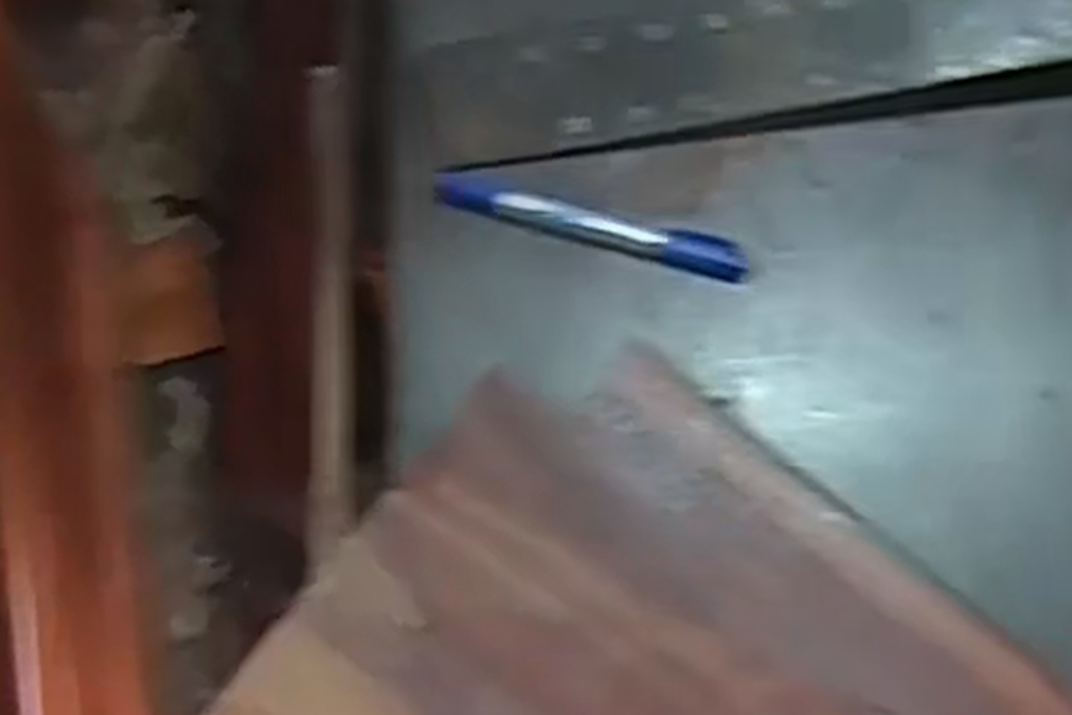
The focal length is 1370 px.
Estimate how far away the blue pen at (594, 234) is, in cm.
57.0
